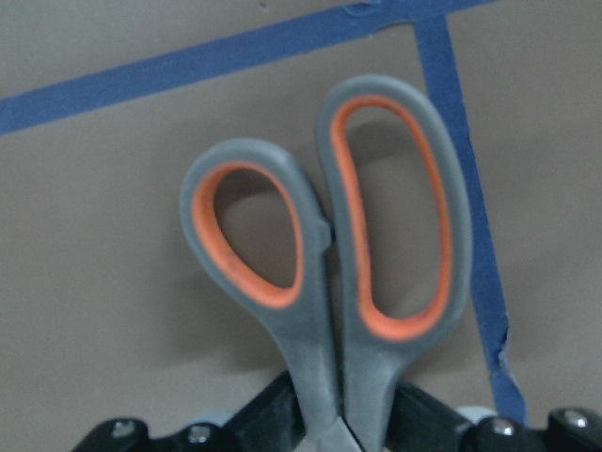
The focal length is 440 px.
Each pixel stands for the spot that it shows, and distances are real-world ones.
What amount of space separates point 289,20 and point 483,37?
0.06 meters

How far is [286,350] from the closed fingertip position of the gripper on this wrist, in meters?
0.04

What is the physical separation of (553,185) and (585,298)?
0.04m

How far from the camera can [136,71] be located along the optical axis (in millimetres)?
129

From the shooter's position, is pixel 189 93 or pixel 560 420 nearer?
pixel 560 420

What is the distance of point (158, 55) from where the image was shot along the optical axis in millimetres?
129

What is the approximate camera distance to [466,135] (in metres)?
0.13

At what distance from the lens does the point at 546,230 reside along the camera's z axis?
13.6 cm

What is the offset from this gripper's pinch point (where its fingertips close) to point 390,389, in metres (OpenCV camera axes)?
(0.013, -0.011, -0.034)

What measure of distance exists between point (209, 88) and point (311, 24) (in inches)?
1.40

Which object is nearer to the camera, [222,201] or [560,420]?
[560,420]

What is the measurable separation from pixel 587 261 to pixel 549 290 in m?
0.01

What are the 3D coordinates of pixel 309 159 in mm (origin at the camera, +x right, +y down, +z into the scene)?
(2, -21, 133)

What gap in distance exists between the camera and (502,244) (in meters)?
0.14

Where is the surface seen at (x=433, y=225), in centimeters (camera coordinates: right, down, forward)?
(4.1, -0.1, 13.6)

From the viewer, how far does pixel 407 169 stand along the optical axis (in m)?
0.13

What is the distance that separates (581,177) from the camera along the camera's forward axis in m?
0.13

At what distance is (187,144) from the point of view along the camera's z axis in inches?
5.21

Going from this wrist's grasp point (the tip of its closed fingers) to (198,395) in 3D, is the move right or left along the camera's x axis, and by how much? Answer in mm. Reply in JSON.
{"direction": "left", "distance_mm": 46}

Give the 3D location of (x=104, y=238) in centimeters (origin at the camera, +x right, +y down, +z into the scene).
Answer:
(-6.2, 0.3, 13.6)

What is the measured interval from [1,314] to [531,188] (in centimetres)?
17.2

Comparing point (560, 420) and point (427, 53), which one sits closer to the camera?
point (560, 420)

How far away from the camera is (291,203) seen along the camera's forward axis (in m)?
0.13

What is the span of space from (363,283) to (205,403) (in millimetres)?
67
